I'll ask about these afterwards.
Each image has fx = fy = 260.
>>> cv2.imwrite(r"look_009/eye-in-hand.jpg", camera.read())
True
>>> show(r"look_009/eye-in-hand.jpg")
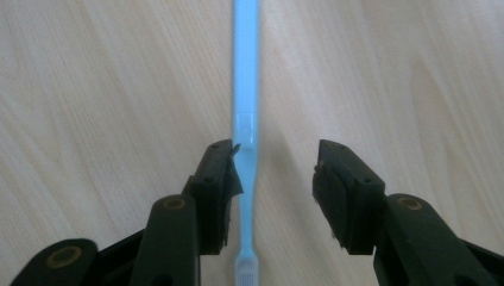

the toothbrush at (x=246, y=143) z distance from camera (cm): 13.0
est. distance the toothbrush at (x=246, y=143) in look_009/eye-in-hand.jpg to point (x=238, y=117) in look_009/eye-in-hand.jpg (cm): 1.4
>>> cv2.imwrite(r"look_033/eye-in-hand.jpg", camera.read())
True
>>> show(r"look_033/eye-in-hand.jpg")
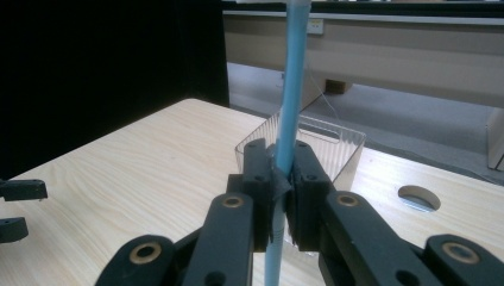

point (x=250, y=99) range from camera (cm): 214.3
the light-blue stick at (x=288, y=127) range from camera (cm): 8.6
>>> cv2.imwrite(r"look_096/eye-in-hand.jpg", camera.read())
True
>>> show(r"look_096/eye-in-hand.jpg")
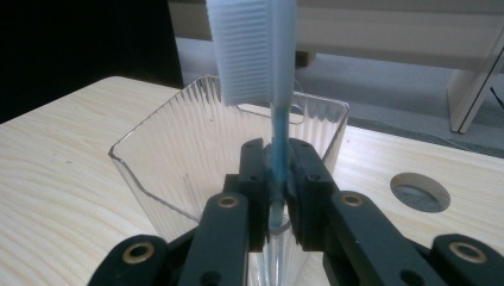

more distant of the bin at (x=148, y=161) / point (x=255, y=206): bin at (x=148, y=161)
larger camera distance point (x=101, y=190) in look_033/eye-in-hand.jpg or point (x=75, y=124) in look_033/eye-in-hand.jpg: point (x=75, y=124) in look_033/eye-in-hand.jpg
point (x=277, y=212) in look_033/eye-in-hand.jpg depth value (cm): 8.8
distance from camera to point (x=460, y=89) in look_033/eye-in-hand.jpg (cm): 112.9
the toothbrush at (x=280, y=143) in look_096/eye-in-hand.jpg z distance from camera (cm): 8.4
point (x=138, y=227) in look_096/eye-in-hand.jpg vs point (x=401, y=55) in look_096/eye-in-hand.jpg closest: point (x=138, y=227) in look_096/eye-in-hand.jpg
